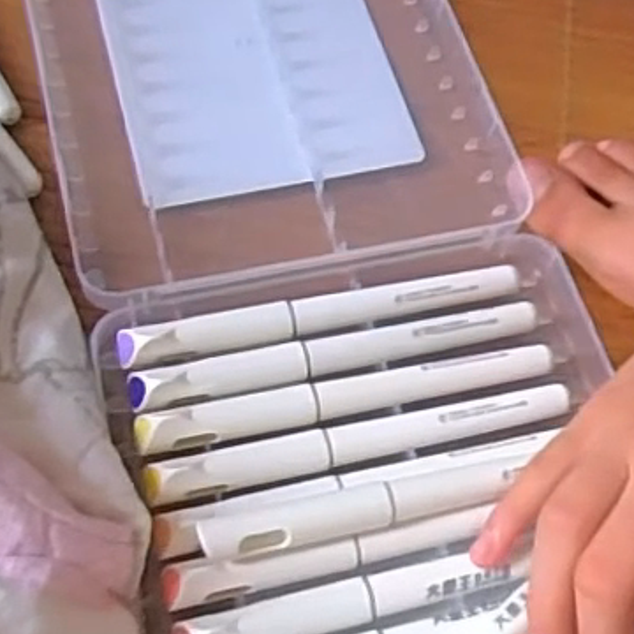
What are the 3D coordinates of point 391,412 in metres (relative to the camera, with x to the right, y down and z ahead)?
(0.023, 0.029, 0.300)

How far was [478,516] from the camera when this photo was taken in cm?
28.3

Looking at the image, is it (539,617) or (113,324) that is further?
(113,324)

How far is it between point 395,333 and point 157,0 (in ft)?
0.565

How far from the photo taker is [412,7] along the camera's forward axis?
38.7cm

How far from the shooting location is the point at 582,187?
0.347m

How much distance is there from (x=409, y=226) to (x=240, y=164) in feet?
0.214

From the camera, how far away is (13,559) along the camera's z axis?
9.09 inches

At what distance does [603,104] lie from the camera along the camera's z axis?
1.236ft

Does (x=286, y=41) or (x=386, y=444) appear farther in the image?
(x=286, y=41)

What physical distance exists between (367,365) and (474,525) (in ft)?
0.192

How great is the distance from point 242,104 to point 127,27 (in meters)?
0.058

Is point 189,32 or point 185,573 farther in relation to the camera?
point 189,32

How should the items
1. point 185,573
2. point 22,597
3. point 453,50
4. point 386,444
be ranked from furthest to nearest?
point 453,50 → point 386,444 → point 185,573 → point 22,597

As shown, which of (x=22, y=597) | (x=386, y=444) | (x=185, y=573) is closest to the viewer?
(x=22, y=597)

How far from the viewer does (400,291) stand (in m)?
0.317

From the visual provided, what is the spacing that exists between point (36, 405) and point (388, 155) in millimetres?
154

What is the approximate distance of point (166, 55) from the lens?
1.209 ft

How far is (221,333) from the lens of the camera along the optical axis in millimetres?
301

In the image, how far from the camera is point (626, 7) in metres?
0.402

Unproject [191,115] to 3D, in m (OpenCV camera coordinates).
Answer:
(-0.046, -0.075, 0.356)

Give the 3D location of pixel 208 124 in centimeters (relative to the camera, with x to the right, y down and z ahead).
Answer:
(-4.0, -7.1, 35.4)

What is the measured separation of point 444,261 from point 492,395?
4.8 cm
